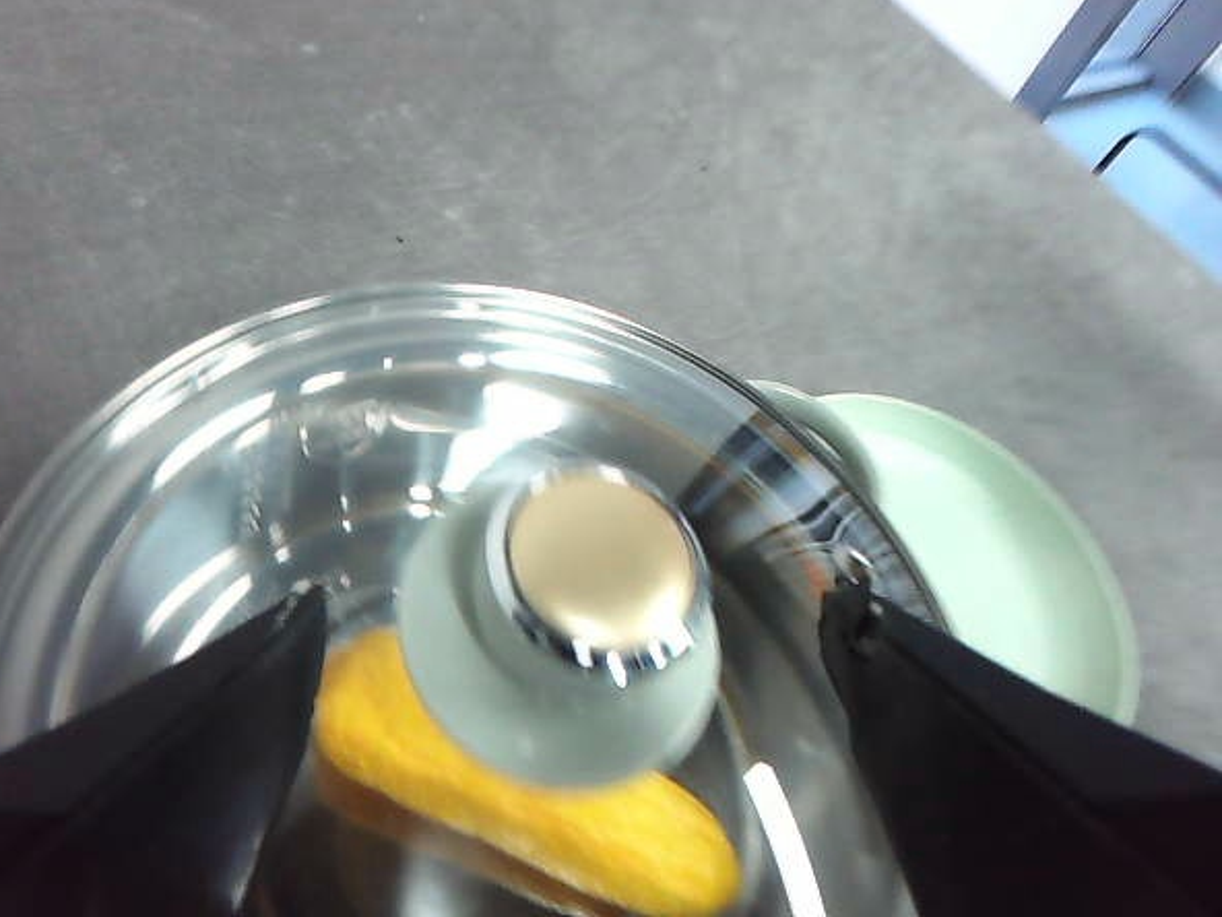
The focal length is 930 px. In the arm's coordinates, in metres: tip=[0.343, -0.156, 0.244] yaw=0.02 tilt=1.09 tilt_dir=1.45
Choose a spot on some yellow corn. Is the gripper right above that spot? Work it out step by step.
Yellow corn: at (523, 804)
Spot straight below the gripper: (491, 776)
Gap right in the image: about 0.023 m
Gap up in the image: about 0.025 m, after correcting for the viewing angle (in raw pixels, the point is below the landing spot)
Image right, in the arm's axes = (cos(yaw), sin(yaw)) = (cos(0.02), sin(0.02)) = (1.000, 0.020)
Image up, in the arm's axes = (-sin(yaw), cos(yaw)) = (-0.020, 1.000)
Move = gap right * image right + gap up * image up = 0.023 * (1.000, 0.020) + 0.025 * (-0.020, 1.000) = (0.022, 0.025) m
Target = tip + move = (0.343, -0.156) + (0.022, 0.025) = (0.365, -0.131) m
Distance to move = sqrt(0.022^2 + 0.025^2) = 0.033 m
Lined up (within 0.02 m)? 0.033 >= 0.02, so no
